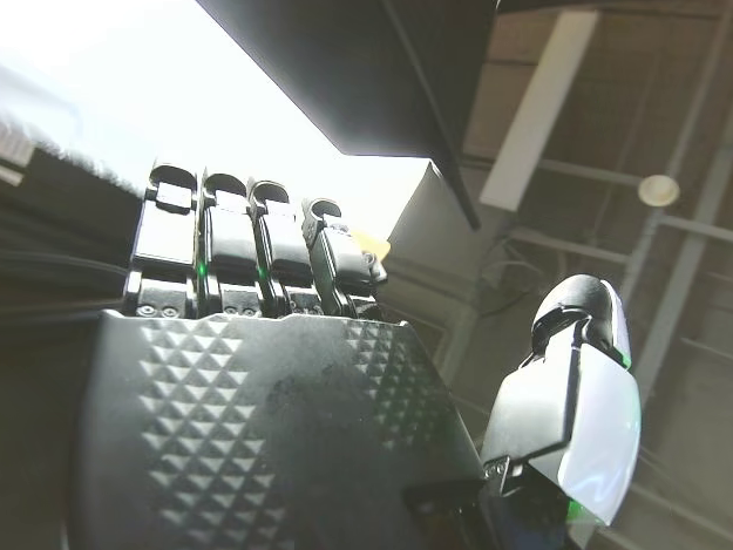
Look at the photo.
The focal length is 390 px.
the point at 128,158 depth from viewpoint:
15.8 inches
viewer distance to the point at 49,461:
19.1 inches
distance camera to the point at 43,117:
13.4 inches
